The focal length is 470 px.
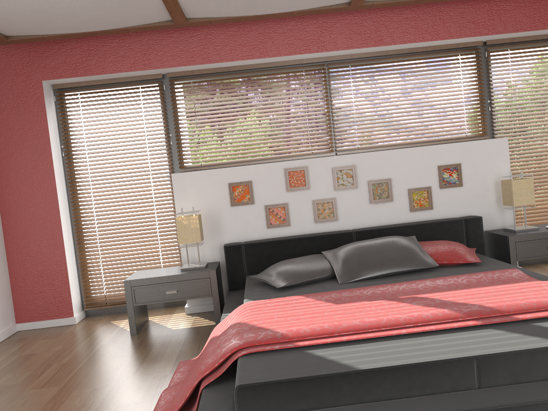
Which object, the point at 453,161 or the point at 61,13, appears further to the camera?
the point at 453,161

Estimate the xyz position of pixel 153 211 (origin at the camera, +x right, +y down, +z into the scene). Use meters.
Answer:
(-1.10, 0.05, 4.34)

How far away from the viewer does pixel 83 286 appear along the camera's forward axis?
4299 millimetres

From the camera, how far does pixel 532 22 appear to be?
4147 mm

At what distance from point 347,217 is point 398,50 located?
1.59 m

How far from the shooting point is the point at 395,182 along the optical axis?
4072mm

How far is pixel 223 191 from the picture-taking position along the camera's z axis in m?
4.02

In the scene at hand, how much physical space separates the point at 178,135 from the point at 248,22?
1.15 metres

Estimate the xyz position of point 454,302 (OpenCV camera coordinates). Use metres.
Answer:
(0.89, 0.48, 2.34)

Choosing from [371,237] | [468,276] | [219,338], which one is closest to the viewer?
[219,338]

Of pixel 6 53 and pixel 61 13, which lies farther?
pixel 6 53

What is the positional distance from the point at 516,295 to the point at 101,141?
3529mm

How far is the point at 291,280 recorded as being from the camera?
127 inches

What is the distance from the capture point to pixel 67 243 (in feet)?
13.6

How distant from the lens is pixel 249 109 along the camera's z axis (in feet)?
14.2

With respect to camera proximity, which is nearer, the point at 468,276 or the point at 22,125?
the point at 468,276

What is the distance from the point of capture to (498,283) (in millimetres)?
2675

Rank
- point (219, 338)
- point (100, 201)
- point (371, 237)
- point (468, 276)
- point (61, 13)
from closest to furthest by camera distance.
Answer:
point (219, 338)
point (468, 276)
point (61, 13)
point (371, 237)
point (100, 201)

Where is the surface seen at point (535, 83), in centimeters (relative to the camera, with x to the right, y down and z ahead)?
(243, -113, 442)

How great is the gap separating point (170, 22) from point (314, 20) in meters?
1.22

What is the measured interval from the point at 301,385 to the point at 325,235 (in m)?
2.17

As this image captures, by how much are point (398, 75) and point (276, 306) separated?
2.68m

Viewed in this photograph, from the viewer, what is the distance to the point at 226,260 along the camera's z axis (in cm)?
386
